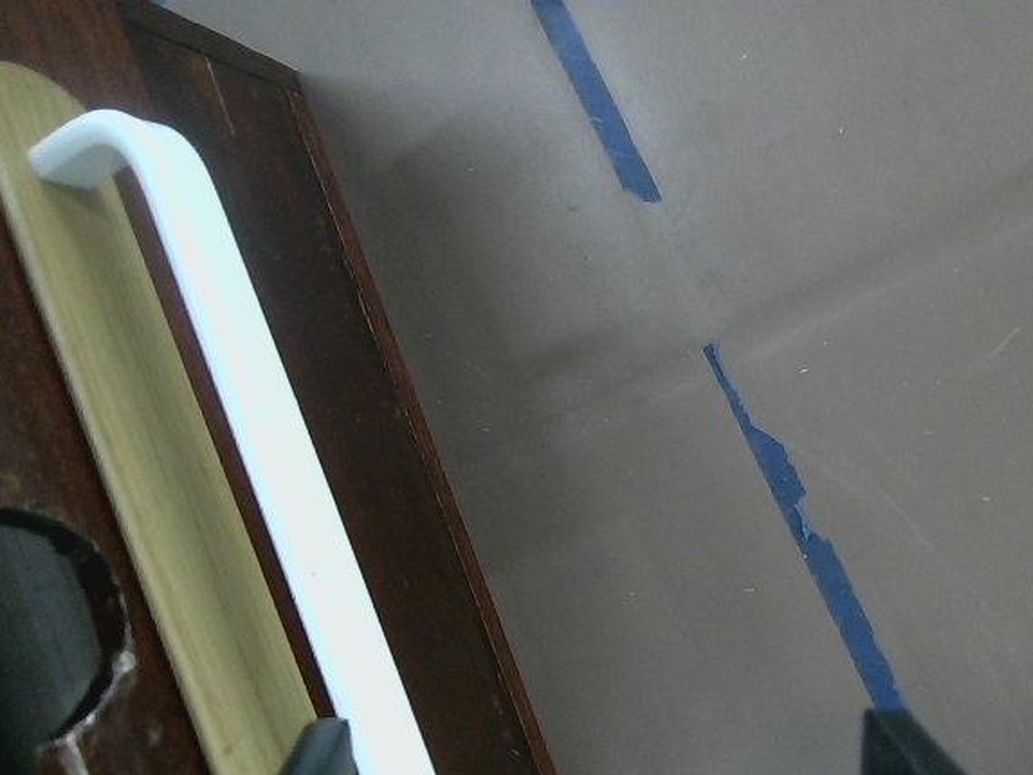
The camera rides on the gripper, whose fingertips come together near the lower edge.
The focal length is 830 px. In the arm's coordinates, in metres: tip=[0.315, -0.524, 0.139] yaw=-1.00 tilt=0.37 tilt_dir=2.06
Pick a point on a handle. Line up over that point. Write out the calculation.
Handle: pixel (89, 148)
Going straight down, the gripper lands at: (720, 573)
Error right in the image ≈ -0.098 m
Error up in the image ≈ 0.116 m
Image right, in the arm's axes = (cos(yaw), sin(yaw)) = (cos(-1.00), sin(-1.00)) = (0.540, -0.841)
Image up, in the arm's axes = (-sin(yaw), cos(yaw)) = (0.841, 0.540)
Move = error right · image right + error up · image up = -0.098 · (0.540, -0.841) + 0.116 · (0.841, 0.540) = (0.045, 0.145) m
Goal = tip + move = (0.315, -0.524) + (0.045, 0.145) = (0.360, -0.379) m
Distance to move = √(0.045² + 0.145²) = 0.152 m
Already lined up (within 0.02 m)? 0.152 ≥ 0.02, so no
